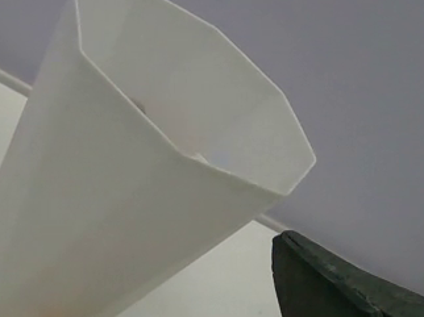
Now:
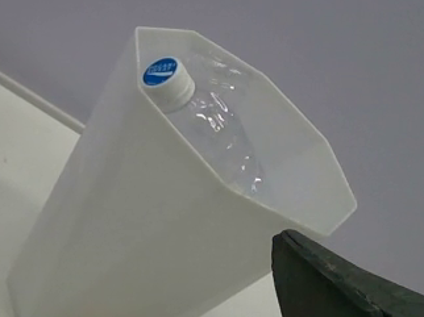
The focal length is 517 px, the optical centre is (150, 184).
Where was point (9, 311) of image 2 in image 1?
out of view
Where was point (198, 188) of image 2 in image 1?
[150, 155]
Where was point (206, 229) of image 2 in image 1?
[161, 197]
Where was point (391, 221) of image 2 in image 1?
[351, 172]
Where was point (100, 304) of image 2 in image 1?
[60, 278]
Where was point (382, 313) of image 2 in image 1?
on the gripper
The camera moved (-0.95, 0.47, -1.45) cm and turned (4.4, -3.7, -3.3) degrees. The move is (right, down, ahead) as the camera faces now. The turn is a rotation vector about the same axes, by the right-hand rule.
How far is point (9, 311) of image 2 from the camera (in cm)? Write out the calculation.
In image 1: out of view, so can't triangulate
Depth ≈ 49.8 cm
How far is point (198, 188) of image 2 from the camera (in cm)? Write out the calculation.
In image 1: (150, 155)
Lens distortion: small
With the camera's turn undone = (150, 155) rotated by (-4.4, 3.7, 3.3) degrees = (184, 196)
Parallax in x = 184 − 198 = -14 px
Pixels from centre = 184 − 150 = 34 px
Depth = (focal length × move right − pixels from centre × move ahead) ÷ parallax = (517 × (-0.95) − 34 × (-1.45)) ÷ (-14) = (-491.15 − (-49.3)) ÷ (-14) = -441.85 ÷ (-14) = 31.6 cm
